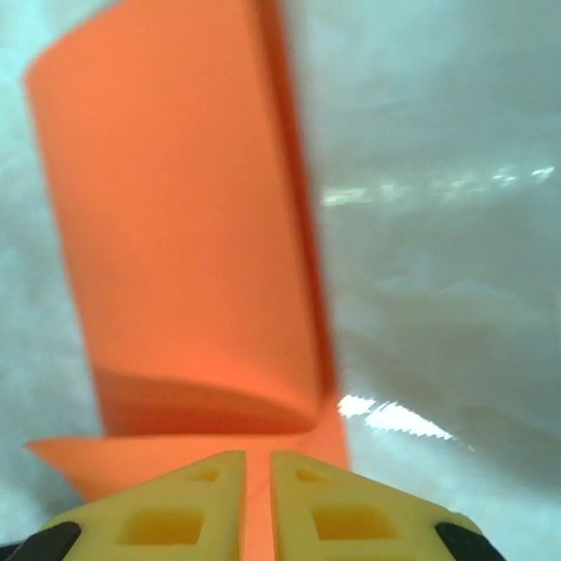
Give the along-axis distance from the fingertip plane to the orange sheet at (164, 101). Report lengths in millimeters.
Roughly 58 mm ahead of the tips.
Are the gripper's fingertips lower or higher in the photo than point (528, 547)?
The gripper's fingertips are higher in the photo.
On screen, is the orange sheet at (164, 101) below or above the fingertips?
In the frame, the orange sheet at (164, 101) is above the fingertips.
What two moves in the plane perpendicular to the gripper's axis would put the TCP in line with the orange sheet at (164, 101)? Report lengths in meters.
Shift 0.023 m left and 0.064 m up.
